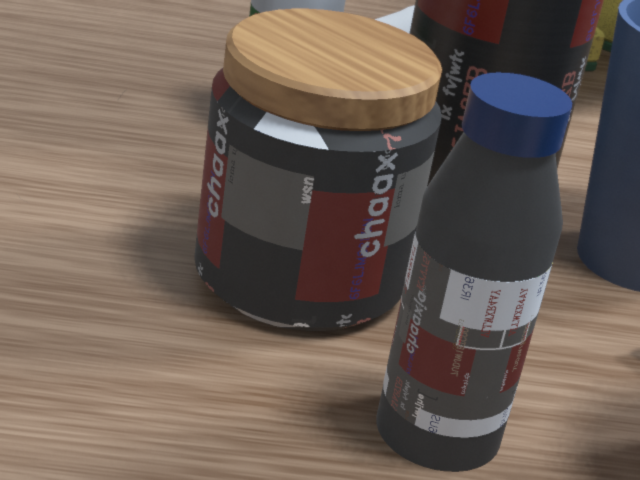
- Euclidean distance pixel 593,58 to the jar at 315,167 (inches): 14.3
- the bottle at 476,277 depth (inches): 14.0
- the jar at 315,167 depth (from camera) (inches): 16.1
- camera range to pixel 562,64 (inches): 20.2
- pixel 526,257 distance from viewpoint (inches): 13.9
